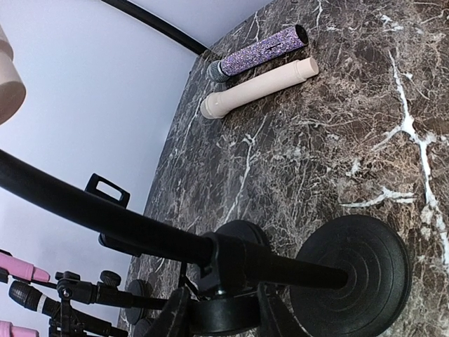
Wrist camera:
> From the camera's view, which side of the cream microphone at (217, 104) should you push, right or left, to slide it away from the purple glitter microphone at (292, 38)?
right
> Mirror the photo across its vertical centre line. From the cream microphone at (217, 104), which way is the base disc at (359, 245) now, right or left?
left
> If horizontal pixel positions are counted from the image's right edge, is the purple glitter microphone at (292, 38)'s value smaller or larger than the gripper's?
smaller
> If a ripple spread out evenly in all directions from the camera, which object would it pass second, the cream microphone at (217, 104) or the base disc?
the cream microphone
